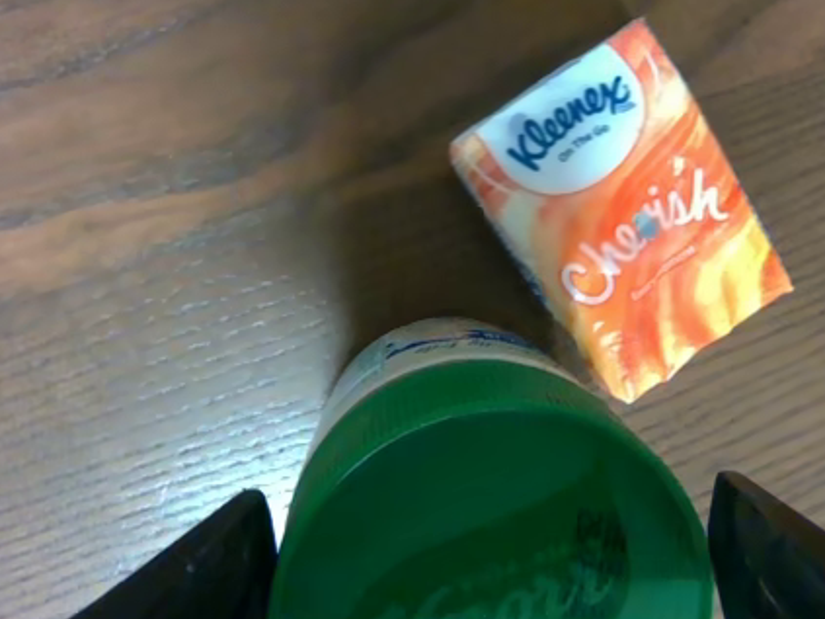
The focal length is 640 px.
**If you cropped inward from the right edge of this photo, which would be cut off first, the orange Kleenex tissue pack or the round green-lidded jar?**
The orange Kleenex tissue pack.

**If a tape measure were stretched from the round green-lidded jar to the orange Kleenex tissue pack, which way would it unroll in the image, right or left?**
Right.

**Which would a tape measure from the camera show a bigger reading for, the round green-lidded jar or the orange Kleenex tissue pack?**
The orange Kleenex tissue pack.

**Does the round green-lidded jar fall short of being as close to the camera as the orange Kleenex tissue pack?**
No.

